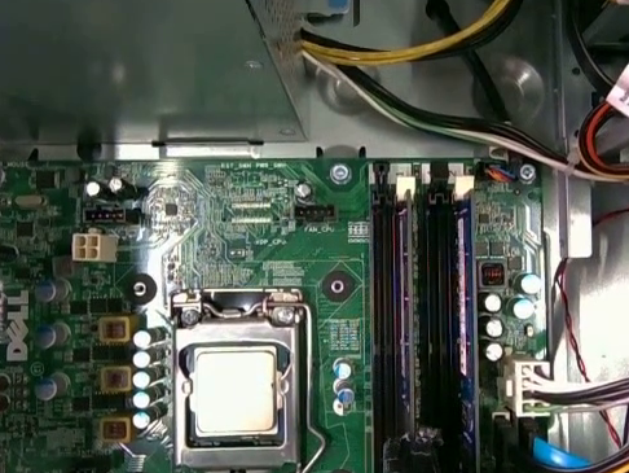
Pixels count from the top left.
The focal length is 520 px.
> narrower than 0.027 m, the processor socket seen at column 234, row 388?
No.
> the depth at the green motherboard seen at column 265, row 218?
Roughly 0.198 m from the viewpoint.
> How long is the processor socket seen at column 234, row 388 in actual size?
0.067 m end to end.
